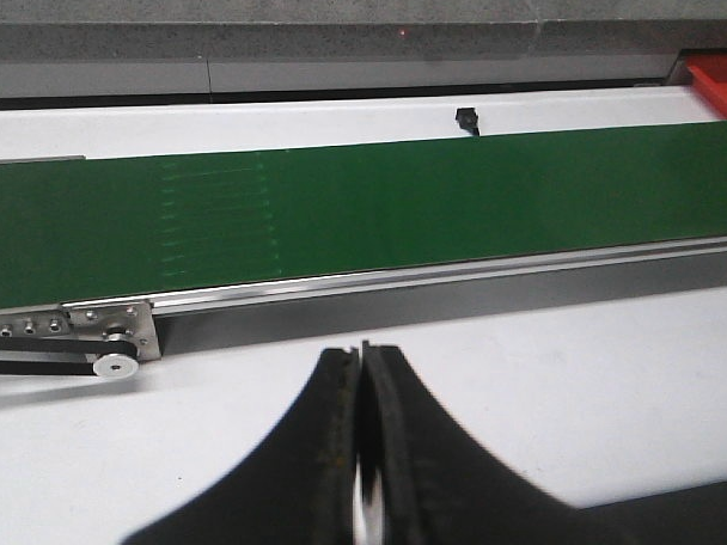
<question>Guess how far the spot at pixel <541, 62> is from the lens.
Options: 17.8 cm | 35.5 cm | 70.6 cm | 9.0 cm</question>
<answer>70.6 cm</answer>
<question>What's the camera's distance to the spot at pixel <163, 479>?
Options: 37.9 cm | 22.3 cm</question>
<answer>37.9 cm</answer>
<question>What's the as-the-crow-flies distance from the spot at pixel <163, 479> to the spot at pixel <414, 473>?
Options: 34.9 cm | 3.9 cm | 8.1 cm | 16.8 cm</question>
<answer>34.9 cm</answer>
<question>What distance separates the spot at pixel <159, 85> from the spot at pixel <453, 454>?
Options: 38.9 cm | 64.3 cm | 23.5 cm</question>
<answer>64.3 cm</answer>
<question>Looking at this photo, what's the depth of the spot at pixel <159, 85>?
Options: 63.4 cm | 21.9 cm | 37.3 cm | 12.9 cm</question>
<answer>63.4 cm</answer>
